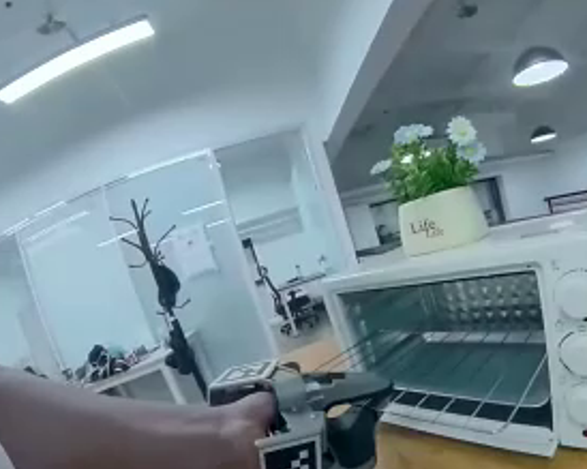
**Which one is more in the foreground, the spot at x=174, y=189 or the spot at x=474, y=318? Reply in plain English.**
Of the spot at x=474, y=318 and the spot at x=174, y=189, the one nearer the lens is the spot at x=474, y=318.

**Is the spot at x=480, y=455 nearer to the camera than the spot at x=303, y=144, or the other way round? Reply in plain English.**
Out of the spot at x=303, y=144 and the spot at x=480, y=455, closest to the camera is the spot at x=480, y=455.

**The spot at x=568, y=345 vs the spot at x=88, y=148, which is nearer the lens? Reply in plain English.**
The spot at x=568, y=345 and the spot at x=88, y=148 differ in depth, and the closer of them is the spot at x=568, y=345.

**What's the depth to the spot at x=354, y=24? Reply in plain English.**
The spot at x=354, y=24 lies at roughly 2.05 m from the camera.

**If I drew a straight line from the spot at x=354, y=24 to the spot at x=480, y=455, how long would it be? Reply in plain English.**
The vector from the spot at x=354, y=24 to the spot at x=480, y=455 has a length of 2.44 m.

